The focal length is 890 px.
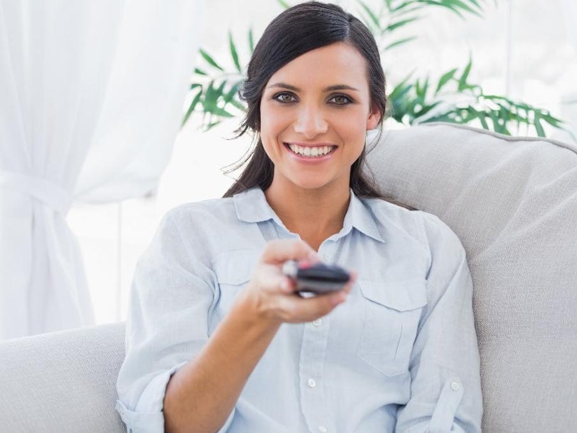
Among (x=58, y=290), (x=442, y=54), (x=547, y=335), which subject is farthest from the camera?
(x=442, y=54)

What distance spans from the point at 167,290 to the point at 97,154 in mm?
961

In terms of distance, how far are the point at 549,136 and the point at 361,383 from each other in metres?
1.74

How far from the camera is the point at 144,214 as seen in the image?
3157mm

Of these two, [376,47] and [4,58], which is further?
[4,58]

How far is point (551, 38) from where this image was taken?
2820 millimetres

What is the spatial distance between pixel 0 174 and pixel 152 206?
1.16 m

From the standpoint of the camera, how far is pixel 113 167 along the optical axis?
2.26 meters

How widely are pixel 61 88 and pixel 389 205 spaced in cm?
87

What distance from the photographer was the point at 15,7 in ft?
6.42

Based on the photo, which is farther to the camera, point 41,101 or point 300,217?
point 41,101

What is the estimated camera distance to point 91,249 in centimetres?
304

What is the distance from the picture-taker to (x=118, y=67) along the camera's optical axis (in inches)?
88.8

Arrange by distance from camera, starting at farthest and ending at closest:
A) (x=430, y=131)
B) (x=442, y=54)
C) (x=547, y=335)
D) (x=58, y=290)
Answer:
(x=442, y=54), (x=58, y=290), (x=430, y=131), (x=547, y=335)

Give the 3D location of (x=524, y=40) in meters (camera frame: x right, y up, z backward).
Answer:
(0.76, 0.56, -2.83)

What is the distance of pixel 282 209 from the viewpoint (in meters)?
1.58

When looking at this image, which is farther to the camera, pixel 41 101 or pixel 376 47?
pixel 41 101

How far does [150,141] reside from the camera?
7.71 ft

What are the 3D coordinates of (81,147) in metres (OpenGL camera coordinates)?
(-0.49, 0.16, -2.13)

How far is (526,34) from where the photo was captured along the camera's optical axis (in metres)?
2.82

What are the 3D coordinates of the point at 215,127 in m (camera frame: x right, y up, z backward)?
(-0.26, 0.31, -3.12)

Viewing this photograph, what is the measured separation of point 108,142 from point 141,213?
918mm

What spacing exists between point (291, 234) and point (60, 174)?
779mm
